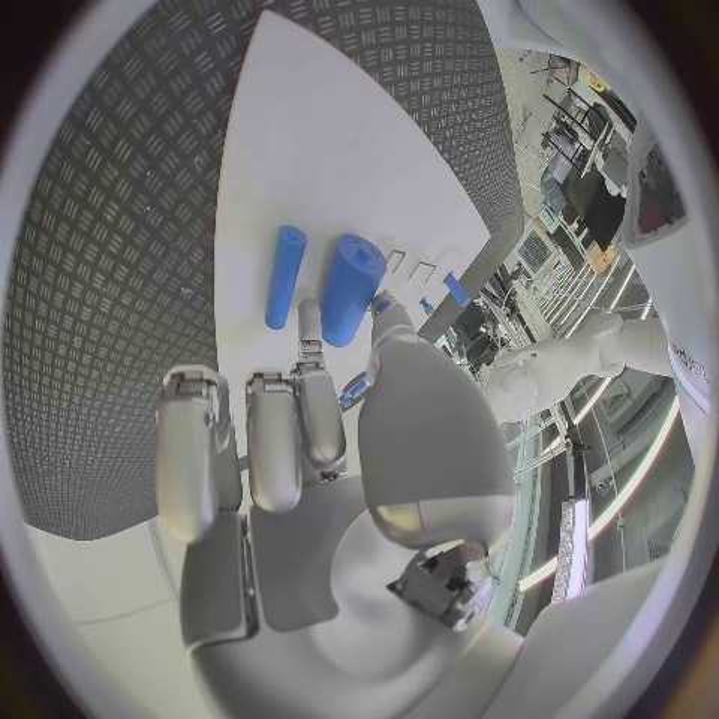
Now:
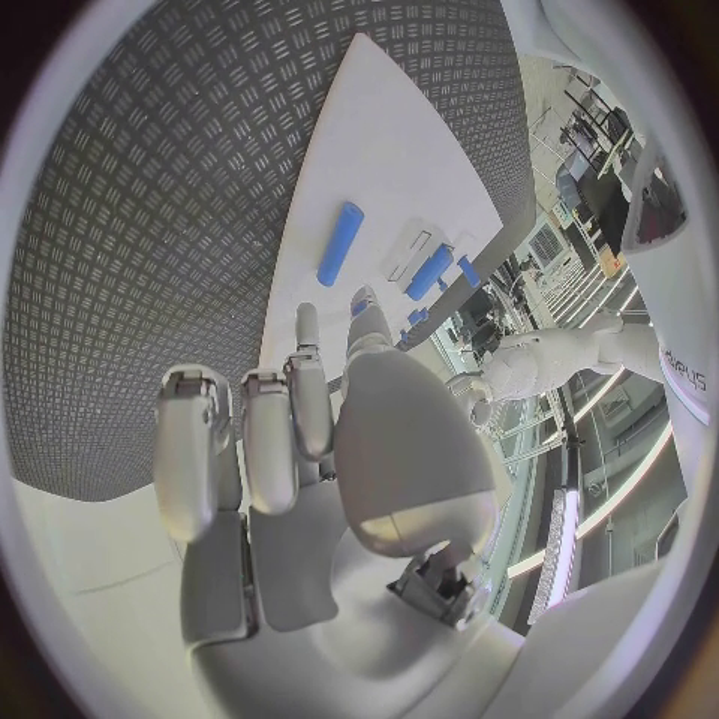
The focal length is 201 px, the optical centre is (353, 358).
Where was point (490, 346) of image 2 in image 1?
[486, 359]
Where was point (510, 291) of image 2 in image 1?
[502, 303]
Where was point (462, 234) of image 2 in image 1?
[445, 250]
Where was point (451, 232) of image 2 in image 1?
[432, 250]
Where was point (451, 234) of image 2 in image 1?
[432, 251]
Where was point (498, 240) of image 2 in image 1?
[486, 252]
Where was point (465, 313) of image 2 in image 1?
[458, 328]
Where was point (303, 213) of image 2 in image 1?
[238, 249]
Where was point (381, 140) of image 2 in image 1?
[324, 145]
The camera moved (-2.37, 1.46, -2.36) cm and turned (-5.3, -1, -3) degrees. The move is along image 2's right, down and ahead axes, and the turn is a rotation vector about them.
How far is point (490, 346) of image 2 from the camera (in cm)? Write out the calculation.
In image 1: (486, 359)
Lens distortion: too large to triangulate
Depth by eye: about 161.1 cm
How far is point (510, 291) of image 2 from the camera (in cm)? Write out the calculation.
In image 1: (502, 303)
Lens distortion: too large to triangulate
Depth by eye: about 68.7 cm
